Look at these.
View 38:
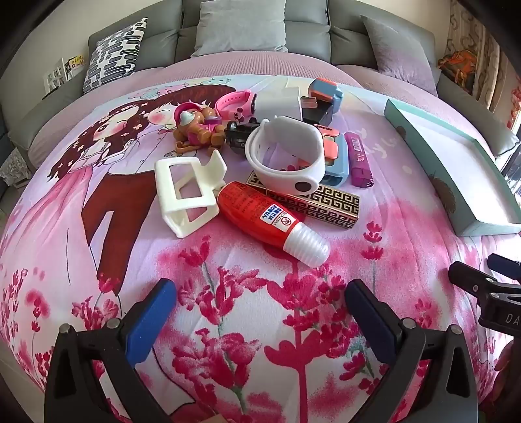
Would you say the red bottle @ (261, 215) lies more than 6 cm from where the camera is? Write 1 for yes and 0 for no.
1
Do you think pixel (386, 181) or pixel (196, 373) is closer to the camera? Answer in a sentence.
Comparing how far pixel (386, 181) and pixel (196, 373) are from the camera, the nearer is pixel (196, 373).
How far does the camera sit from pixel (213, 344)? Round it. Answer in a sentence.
In this image, the depth of pixel (213, 344) is roughly 9 cm.
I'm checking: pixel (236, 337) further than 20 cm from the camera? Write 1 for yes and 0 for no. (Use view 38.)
0
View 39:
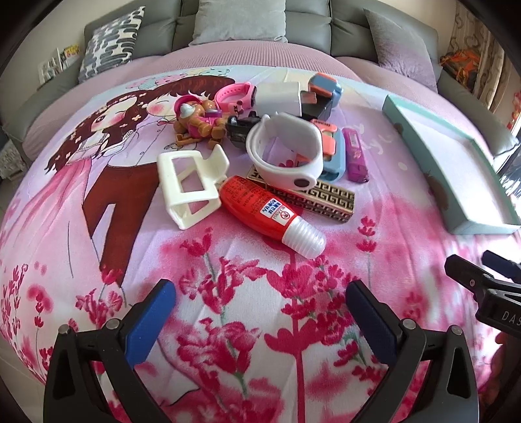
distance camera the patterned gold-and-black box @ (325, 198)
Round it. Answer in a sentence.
The z-distance from the camera to the patterned gold-and-black box @ (325, 198) is 13 cm.
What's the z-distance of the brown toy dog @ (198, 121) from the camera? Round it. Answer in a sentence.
The estimated depth of the brown toy dog @ (198, 121) from the camera is 16 cm.
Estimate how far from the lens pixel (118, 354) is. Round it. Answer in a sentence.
From the viewpoint of this photo, pixel (118, 354) is 4 cm away.
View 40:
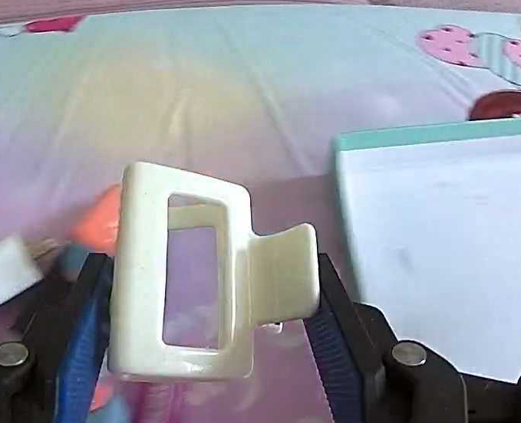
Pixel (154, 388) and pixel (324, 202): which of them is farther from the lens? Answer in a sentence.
Checking pixel (154, 388) against pixel (324, 202), the farther from the camera turns out to be pixel (324, 202).
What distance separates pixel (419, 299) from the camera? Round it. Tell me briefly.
The camera sees pixel (419, 299) at a depth of 23 cm.
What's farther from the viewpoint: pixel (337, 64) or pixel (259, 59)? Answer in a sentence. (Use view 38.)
Of pixel (337, 64) and pixel (259, 59), the one with the larger depth is pixel (337, 64).
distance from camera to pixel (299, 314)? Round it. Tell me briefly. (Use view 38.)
The image puts pixel (299, 314) at a depth of 10 cm.
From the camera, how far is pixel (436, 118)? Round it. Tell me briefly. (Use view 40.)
By my estimate, pixel (436, 118) is 30 cm from the camera.
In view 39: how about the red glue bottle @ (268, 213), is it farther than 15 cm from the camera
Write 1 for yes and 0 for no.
0
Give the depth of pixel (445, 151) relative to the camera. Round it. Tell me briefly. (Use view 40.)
Pixel (445, 151) is at a depth of 27 cm.
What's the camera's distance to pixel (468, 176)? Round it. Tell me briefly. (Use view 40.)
The camera is separated from pixel (468, 176) by 27 cm.
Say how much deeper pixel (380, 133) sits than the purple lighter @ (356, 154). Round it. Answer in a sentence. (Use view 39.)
Pixel (380, 133) is more remote from the camera than the purple lighter @ (356, 154) by 4 cm.
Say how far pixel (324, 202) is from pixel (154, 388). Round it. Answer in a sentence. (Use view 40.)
In the real scene, pixel (324, 202) and pixel (154, 388) are separated by 13 cm, point to point.
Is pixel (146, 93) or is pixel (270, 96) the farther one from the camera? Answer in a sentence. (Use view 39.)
Out of pixel (146, 93) and pixel (270, 96), the one further from the camera is pixel (146, 93).
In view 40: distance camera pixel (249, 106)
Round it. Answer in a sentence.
Relative to the camera, pixel (249, 106) sits at a depth of 29 cm.
